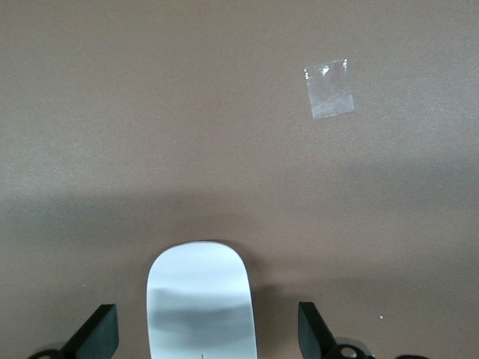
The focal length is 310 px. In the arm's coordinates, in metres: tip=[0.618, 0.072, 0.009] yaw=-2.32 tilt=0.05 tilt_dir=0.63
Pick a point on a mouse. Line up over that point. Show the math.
Mouse: pixel (201, 312)
Where the gripper would land: (210, 303)
Offset right in the image ≈ -0.005 m
Offset up in the image ≈ -0.006 m
Image right, in the arm's axes = (cos(yaw), sin(yaw)) = (cos(-2.32), sin(-2.32)) = (-0.681, -0.732)
Image up, in the arm's axes = (-sin(yaw), cos(yaw)) = (0.732, -0.681)
Move = offset right × image right + offset up × image up = -0.005 × (-0.681, -0.732) + (-0.006) × (0.732, -0.681) = (-0.001, 0.008) m
Target = tip + move = (0.618, 0.072) + (-0.001, 0.008) = (0.617, 0.080) m
Length of the move = √((-0.001)² + 0.008²) = 0.008 m
Already lined up (within 0.02 m)? 0.008 < 0.02, so yes
